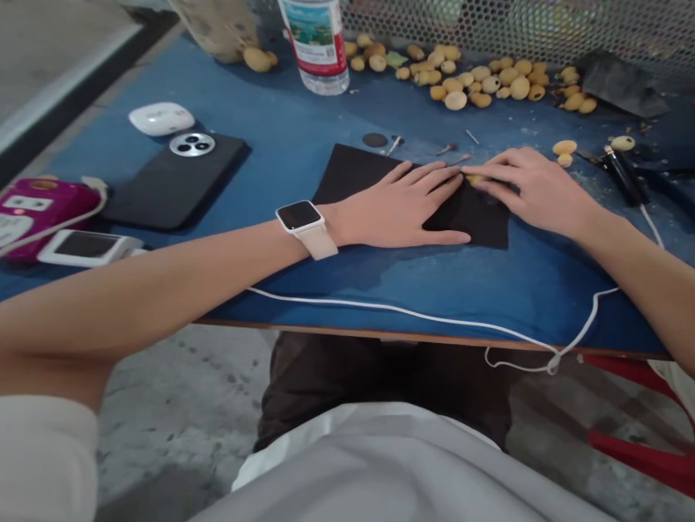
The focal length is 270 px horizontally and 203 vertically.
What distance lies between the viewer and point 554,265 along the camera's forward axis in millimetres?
262

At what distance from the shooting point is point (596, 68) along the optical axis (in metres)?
0.33

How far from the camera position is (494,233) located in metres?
0.28

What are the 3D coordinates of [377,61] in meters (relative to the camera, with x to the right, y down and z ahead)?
(0.043, -0.395, 0.383)

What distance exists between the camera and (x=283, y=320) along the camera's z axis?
0.28 metres

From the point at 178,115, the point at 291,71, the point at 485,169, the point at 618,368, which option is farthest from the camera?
the point at 618,368

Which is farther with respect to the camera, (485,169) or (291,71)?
(291,71)

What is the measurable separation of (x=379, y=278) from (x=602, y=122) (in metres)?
0.48

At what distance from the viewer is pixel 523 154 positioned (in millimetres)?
250

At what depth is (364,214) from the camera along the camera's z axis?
25.5 cm

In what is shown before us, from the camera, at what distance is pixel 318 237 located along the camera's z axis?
237mm

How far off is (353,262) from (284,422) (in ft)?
1.23

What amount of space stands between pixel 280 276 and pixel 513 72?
0.51m

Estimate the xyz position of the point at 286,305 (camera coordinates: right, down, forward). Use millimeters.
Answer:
(-53, 54, 281)

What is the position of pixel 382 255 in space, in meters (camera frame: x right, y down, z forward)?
(0.037, -0.008, 0.284)

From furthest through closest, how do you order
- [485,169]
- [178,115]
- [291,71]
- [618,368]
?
[618,368]
[291,71]
[178,115]
[485,169]

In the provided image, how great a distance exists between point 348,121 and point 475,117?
186 millimetres

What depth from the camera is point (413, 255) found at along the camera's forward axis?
11.13 inches

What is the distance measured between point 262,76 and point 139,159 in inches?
8.99

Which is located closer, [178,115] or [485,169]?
[485,169]

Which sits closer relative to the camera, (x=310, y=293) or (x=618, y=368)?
(x=310, y=293)

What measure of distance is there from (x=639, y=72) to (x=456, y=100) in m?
0.34

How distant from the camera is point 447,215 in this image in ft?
0.95
